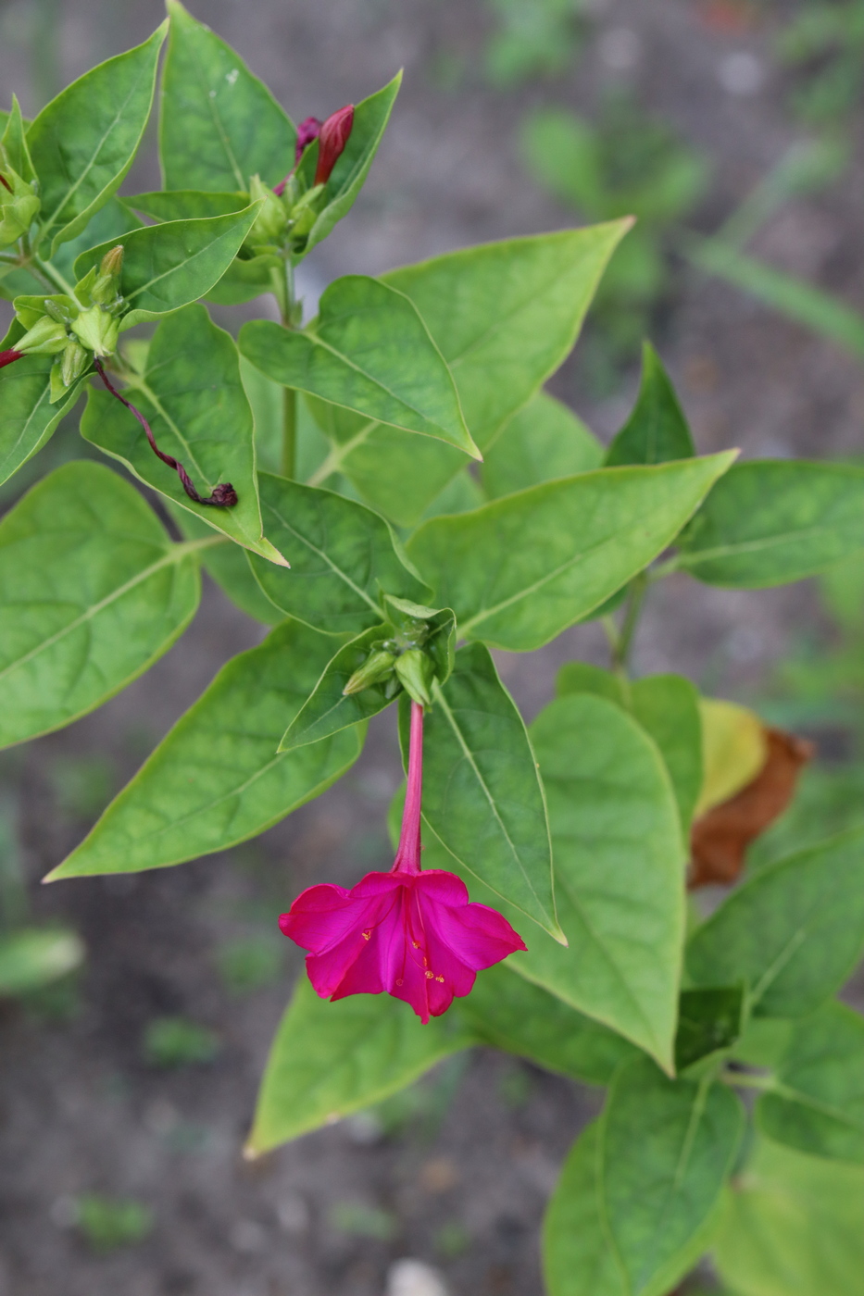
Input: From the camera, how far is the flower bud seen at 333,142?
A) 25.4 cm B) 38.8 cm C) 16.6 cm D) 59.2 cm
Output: A)
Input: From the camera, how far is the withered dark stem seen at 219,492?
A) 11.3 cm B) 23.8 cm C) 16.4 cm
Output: B)
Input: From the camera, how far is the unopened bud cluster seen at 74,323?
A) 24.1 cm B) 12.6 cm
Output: A)
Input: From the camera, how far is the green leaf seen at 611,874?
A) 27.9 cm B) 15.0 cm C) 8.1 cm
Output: A)
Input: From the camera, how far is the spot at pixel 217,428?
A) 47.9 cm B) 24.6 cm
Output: B)
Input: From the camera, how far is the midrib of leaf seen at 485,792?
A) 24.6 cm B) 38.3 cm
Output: A)
